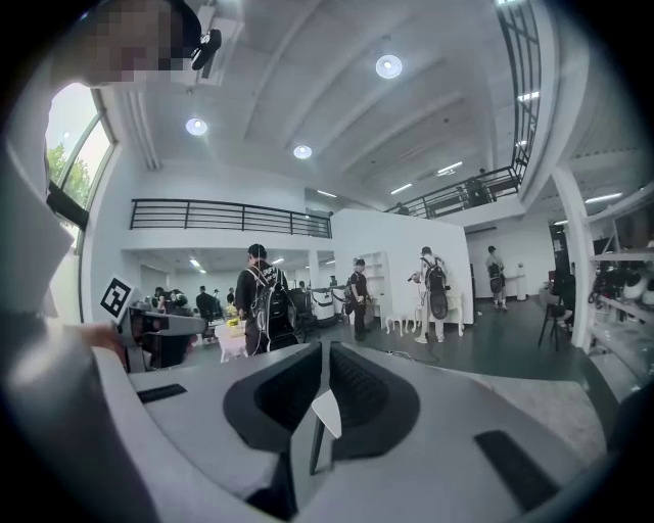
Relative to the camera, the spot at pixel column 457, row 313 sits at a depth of 2.58 metres.
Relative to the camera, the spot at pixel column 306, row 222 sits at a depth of 5.21 metres.
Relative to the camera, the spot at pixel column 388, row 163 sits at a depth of 5.65 metres.
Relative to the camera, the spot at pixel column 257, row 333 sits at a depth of 1.14 metres.
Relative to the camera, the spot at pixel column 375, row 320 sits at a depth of 4.05 metres.
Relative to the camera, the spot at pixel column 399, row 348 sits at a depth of 2.34 metres.
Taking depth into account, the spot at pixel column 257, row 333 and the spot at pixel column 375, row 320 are 3.62 metres apart.
